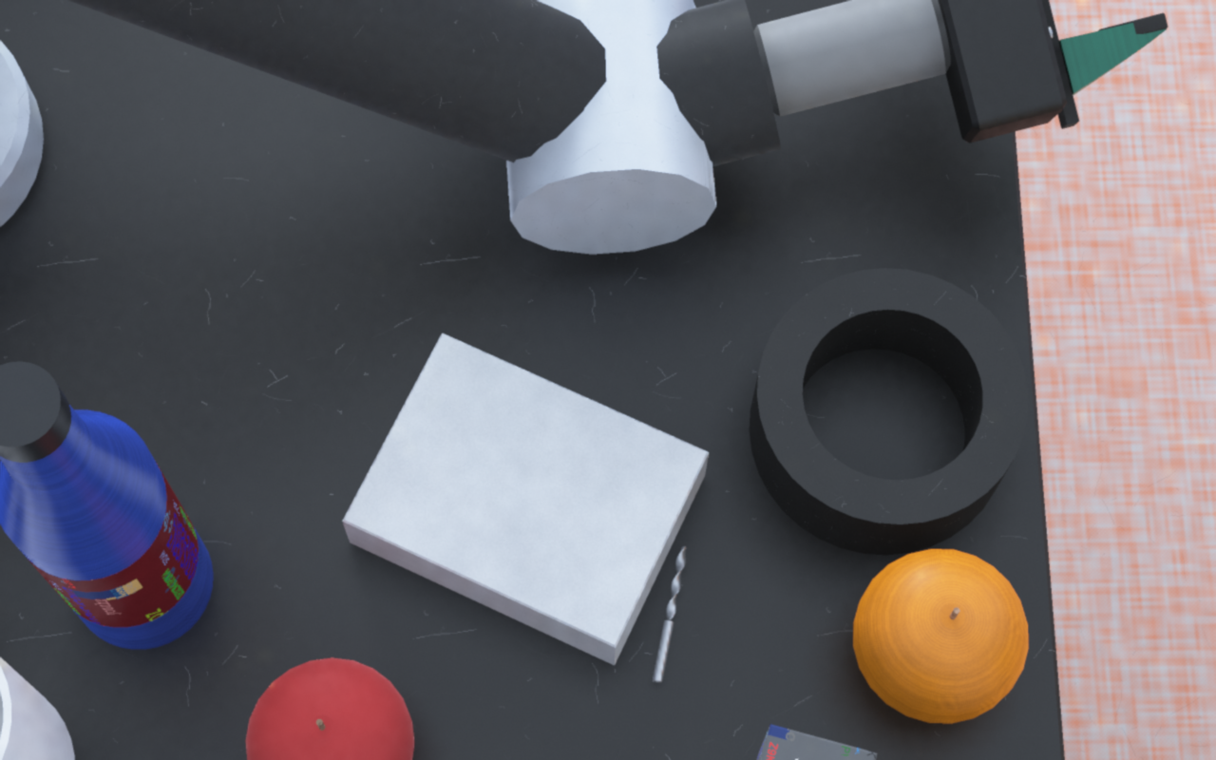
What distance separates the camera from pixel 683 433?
0.99 meters

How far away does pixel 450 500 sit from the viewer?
94.1 centimetres

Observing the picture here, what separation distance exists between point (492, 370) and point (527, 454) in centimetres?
4.1

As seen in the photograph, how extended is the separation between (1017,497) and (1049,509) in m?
0.78

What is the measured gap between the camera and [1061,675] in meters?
1.69

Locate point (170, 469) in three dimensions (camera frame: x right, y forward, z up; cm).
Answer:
(-19.1, 98.1, -3.9)

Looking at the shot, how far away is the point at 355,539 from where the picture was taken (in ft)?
3.14

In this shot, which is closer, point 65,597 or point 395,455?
point 65,597

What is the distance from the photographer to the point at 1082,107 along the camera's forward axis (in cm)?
185.4

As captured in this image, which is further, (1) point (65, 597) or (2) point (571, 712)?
(2) point (571, 712)

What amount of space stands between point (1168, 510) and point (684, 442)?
0.89 meters

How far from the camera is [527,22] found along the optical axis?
914 millimetres

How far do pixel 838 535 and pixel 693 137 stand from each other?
0.18m

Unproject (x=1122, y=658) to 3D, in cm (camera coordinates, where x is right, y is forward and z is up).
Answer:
(38.8, 169.8, -21.0)

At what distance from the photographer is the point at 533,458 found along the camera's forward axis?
3.110 feet

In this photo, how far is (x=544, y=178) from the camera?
93.1 centimetres

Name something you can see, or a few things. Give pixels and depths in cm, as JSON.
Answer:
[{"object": "bottle", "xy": [97, 515], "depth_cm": 80.8}, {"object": "box", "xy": [526, 498], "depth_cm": 94.2}]

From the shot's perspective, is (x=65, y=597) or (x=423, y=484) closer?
(x=65, y=597)
